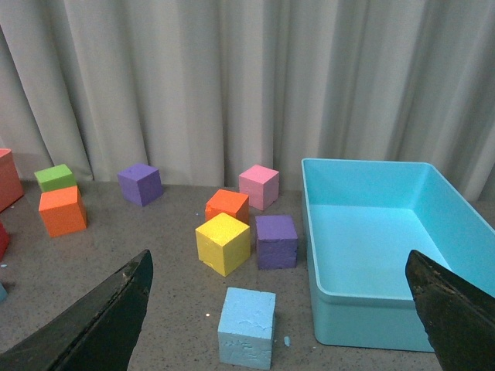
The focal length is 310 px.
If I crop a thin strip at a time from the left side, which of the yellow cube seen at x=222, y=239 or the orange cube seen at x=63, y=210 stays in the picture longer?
The yellow cube.
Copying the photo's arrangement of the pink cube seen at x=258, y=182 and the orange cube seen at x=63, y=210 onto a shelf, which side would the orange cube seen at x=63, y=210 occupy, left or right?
Left.
